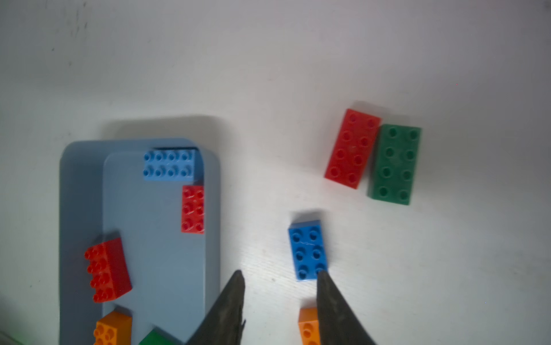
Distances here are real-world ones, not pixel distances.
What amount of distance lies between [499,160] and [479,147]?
0.018 meters

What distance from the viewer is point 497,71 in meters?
0.171

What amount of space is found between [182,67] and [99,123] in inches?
5.45

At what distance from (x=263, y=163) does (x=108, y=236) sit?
0.748 feet

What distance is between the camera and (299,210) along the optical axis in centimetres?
20.4

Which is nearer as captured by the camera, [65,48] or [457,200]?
[457,200]

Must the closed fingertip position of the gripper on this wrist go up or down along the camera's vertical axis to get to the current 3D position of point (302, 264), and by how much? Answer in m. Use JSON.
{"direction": "down", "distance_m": 0.033}

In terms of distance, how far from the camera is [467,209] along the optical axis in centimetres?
17.4

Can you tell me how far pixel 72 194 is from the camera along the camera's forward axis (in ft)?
0.764

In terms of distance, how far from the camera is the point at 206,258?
0.650 feet

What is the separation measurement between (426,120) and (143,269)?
35.1 centimetres

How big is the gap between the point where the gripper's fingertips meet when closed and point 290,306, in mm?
139

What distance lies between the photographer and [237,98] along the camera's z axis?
0.219 meters

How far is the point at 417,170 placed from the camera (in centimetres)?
18.3

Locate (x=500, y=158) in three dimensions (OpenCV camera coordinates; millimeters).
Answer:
(197, -11, 170)

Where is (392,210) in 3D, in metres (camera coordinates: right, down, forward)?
(0.111, 0.035, 0.187)

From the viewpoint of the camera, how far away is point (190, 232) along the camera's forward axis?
0.214 m

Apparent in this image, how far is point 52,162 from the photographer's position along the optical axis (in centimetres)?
27.5

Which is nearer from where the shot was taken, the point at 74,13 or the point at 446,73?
the point at 446,73

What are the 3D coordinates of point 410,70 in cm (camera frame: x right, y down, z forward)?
(12.7, -9.0, 18.5)

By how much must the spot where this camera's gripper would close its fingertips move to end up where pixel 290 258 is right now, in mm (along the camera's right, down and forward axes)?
(13, 35, 111)

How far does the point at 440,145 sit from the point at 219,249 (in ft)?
0.806

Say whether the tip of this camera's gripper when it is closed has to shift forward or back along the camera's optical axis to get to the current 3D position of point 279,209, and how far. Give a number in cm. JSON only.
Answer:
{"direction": "forward", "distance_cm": 11.3}

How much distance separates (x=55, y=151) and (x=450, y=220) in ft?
1.607
